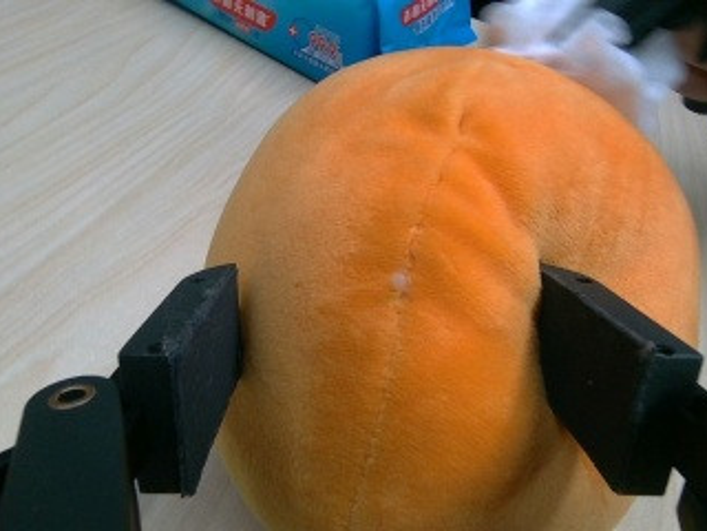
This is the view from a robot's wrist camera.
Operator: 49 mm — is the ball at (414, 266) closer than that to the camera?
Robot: no
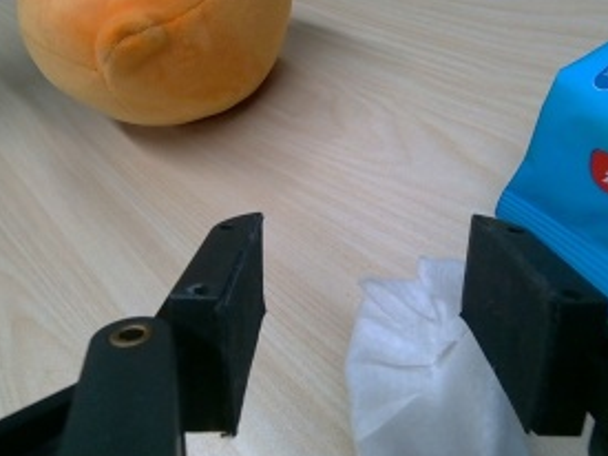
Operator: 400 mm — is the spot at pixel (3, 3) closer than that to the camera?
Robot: no
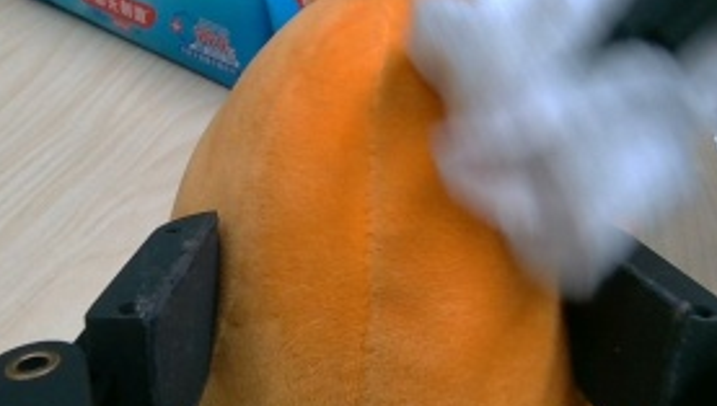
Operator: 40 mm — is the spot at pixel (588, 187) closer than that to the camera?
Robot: no
